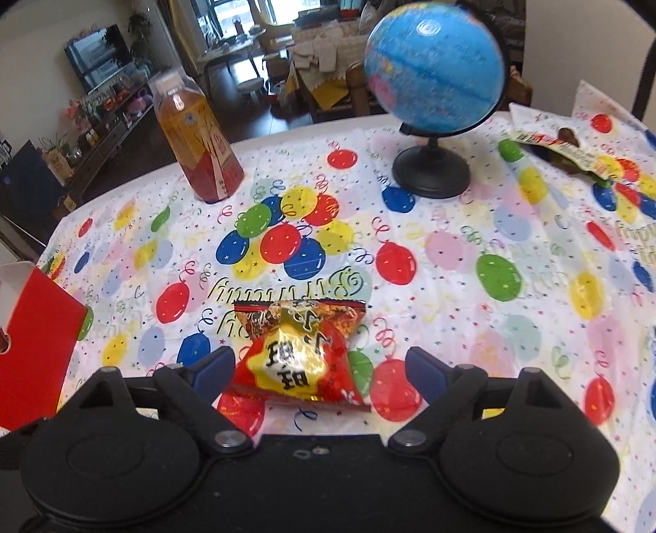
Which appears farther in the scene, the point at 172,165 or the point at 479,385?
the point at 172,165

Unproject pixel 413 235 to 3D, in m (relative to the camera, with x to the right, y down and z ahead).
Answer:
(0.090, -0.043, 0.292)

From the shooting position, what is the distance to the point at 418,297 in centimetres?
25.5

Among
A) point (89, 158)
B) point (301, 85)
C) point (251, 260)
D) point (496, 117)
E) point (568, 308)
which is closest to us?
point (568, 308)

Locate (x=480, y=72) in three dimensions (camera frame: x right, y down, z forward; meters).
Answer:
(0.130, -0.169, 0.183)

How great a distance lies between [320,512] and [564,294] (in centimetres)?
29.2

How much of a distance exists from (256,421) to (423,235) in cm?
22.9

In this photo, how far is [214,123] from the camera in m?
0.320

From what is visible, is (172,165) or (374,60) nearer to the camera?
(374,60)

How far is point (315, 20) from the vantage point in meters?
1.874

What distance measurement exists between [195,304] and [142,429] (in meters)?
0.264

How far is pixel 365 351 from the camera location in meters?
0.239

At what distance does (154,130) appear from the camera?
8.627ft

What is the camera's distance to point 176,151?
0.321m

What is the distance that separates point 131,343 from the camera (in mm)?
288

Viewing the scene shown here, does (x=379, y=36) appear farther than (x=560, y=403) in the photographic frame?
Yes

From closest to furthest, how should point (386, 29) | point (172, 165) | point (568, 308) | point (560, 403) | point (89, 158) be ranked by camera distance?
point (560, 403) → point (386, 29) → point (568, 308) → point (172, 165) → point (89, 158)

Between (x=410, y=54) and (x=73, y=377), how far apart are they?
497 mm

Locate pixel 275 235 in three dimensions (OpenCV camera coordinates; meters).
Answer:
(-0.050, -0.048, 0.329)

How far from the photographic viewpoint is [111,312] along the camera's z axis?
31.9 cm

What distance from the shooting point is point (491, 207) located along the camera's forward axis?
0.293 m

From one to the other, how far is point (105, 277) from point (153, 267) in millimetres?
100

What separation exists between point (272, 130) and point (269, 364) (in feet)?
7.067
